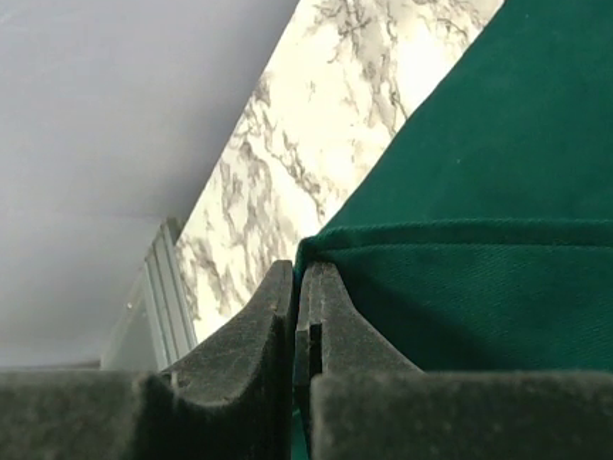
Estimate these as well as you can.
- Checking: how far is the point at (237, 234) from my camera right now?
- 0.524 meters.
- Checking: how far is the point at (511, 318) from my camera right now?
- 0.152 meters.
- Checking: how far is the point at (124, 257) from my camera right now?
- 0.700 meters.
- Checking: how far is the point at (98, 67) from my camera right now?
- 0.508 meters.
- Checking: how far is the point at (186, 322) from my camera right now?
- 0.594 meters.
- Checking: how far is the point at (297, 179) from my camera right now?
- 0.450 meters.
